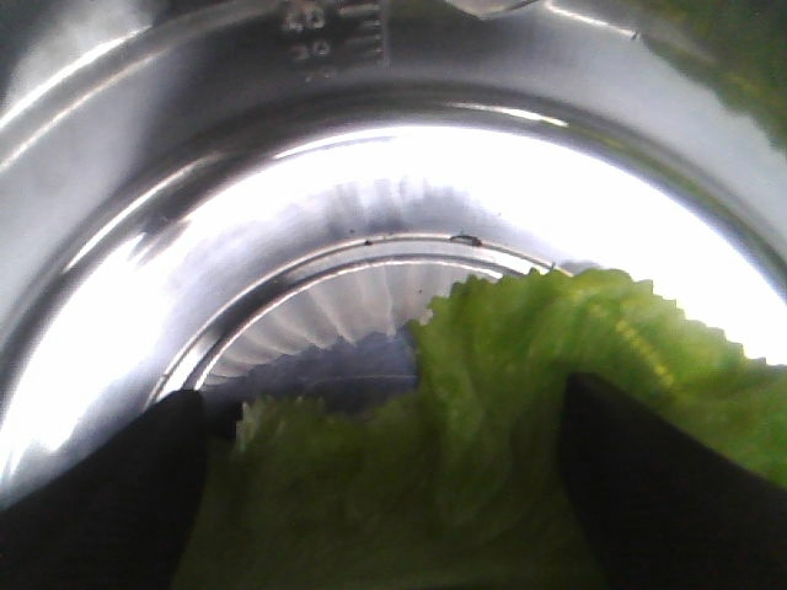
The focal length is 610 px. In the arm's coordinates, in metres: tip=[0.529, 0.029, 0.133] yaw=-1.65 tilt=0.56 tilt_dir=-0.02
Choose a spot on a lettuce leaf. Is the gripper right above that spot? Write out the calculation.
Lettuce leaf: at (492, 407)
Where the gripper would land: (381, 421)
Gap right in the picture ≈ 0.020 m
Gap up in the picture ≈ 0.004 m
Picture right, in the arm's axes = (cos(yaw), sin(yaw)) = (cos(-1.65), sin(-1.65)) = (-0.079, -0.997)
Picture up, in the arm's axes = (-sin(yaw), cos(yaw)) = (0.997, -0.079)
Move = gap right × picture right + gap up × picture up = 0.020 × (-0.079, -0.997) + 0.004 × (0.997, -0.079) = (0.002, -0.020) m
New position = tip + move = (0.529, 0.029) + (0.002, -0.020) = (0.531, 0.009) m
Length of the move = √(0.002² + (-0.020)²) = 0.02010 m
Lined up (within 0.02 m)? 0.02010 ≥ 0.02, so no
